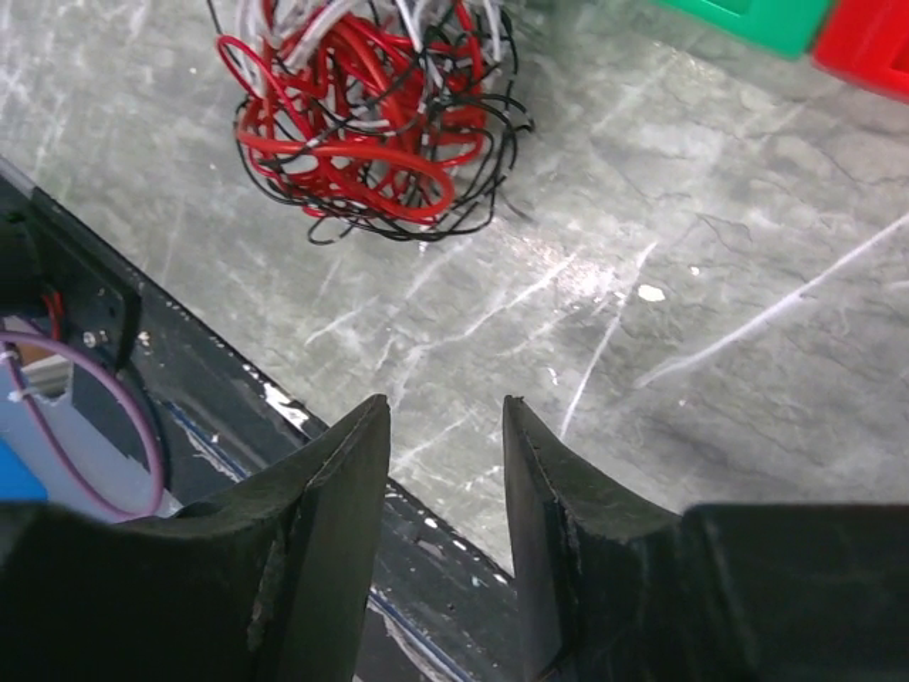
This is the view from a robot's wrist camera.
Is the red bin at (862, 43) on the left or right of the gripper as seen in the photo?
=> right
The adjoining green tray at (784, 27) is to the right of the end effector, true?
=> Yes
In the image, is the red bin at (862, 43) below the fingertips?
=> No
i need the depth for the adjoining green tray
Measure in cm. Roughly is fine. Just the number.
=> 12
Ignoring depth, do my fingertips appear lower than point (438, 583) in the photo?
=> No
